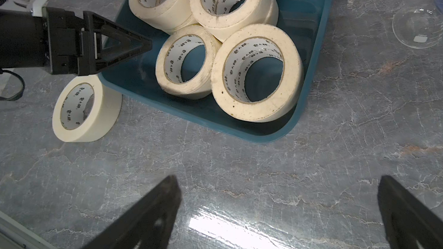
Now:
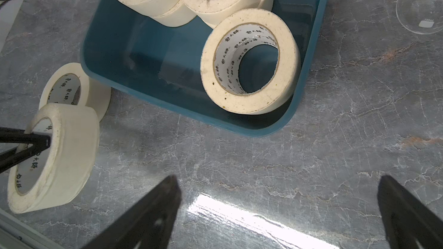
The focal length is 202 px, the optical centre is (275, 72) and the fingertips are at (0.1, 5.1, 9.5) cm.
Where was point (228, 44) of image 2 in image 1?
[236, 56]
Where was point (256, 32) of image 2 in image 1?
[262, 45]
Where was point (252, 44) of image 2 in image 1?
[258, 57]
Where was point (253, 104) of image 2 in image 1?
[259, 111]
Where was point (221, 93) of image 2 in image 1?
[229, 101]
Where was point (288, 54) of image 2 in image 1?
[292, 66]
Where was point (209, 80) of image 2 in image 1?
[218, 90]
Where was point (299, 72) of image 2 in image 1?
[302, 82]
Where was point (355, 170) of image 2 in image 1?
[356, 178]
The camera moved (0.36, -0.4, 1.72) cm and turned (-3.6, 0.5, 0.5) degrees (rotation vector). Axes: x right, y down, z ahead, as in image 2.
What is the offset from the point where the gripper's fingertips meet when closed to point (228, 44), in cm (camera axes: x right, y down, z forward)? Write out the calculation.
Same point in image 1: (236, 56)
Lens distortion: small
Without the rotation = (236, 56) rotated by (3.6, -0.5, -0.5) degrees = (234, 43)
Shift in x = 234 - 228 = 6 px, too small to triangulate
Estimated depth ~ 25.7 cm
Right of the camera ~ -6.0 cm
Down from the camera ~ -3.3 cm
From the fingertips = (right, down, depth) - fingertips = (-6.0, -3.3, 25.7) - (0.1, 5.1, 9.5) = (-6.1, -8.4, 16.2) cm
Between the fingers? no
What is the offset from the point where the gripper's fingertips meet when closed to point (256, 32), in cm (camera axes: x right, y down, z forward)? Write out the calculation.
Same point in image 1: (262, 45)
Lens distortion: small
Without the rotation = (262, 45) rotated by (3.6, -0.5, -0.5) degrees = (260, 32)
Shift in x = 260 - 256 = 4 px, too small to triangulate
Estimated depth ~ 25.8 cm
Right of the camera ~ -2.5 cm
Down from the camera ~ -4.8 cm
From the fingertips = (right, down, depth) - fingertips = (-2.5, -4.8, 25.8) - (0.1, 5.1, 9.5) = (-2.6, -9.9, 16.3) cm
Between the fingers? no
